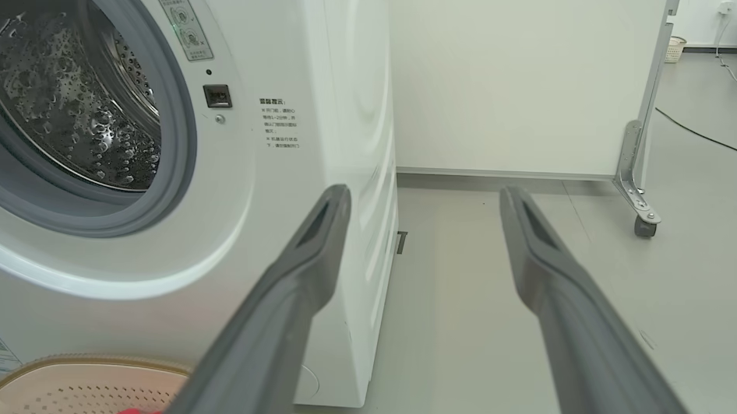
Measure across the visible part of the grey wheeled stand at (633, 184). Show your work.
Real span: about 25.5 cm
Edges: (624, 134), (644, 237)
Apparent span = sqrt((644 - 624)^2 + (237 - 134)^2) = 105 px
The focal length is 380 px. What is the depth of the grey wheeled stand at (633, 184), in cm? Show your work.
Depth = focal length * real span / apparent span = 380 * 25.5 / 105 = 92.3 cm
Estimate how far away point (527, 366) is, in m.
0.598
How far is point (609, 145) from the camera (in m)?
0.962
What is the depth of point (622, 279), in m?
0.770
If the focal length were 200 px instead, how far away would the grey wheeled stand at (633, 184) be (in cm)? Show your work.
Depth = focal length * real span / apparent span = 200 * 25.5 / 105 = 48.6 cm
